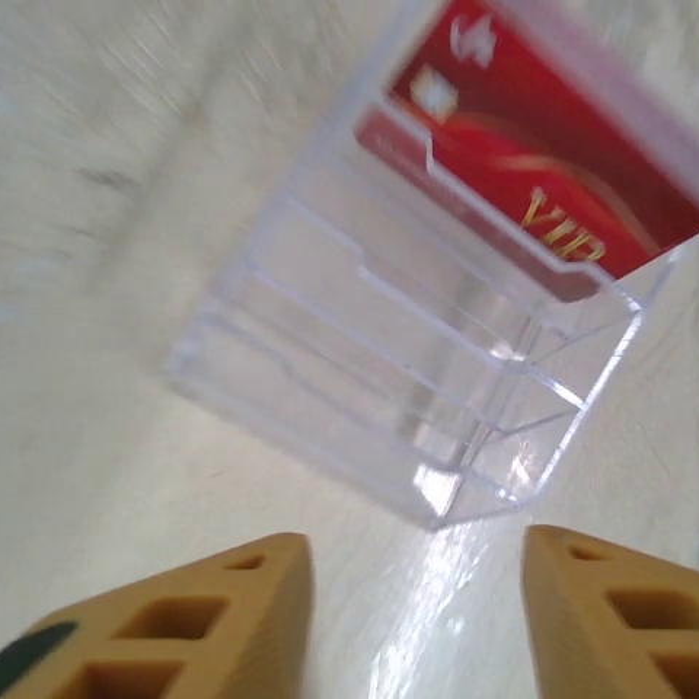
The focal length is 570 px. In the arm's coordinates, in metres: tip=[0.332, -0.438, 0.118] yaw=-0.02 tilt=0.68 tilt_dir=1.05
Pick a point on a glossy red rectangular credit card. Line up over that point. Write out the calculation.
Glossy red rectangular credit card: at (532, 112)
Spot straight below the gripper: (304, 486)
Gap right in the image ≈ 0.039 m
Gap up in the image ≈ 0.097 m
Image right, in the arm's axes = (cos(yaw), sin(yaw)) = (cos(-0.02), sin(-0.02)) = (1.000, -0.020)
Image up, in the arm's axes = (-sin(yaw), cos(yaw)) = (0.020, 1.000)
Move = gap right * image right + gap up * image up = 0.039 * (1.000, -0.020) + 0.097 * (0.020, 1.000) = (0.041, 0.096) m
Goal = tip + move = (0.332, -0.438) + (0.041, 0.096) = (0.373, -0.342) m
Length of the move = sqrt(0.041^2 + 0.096^2) = 0.104 m
Lined up before the move (within 0.02 m)? 0.104 >= 0.02, so no
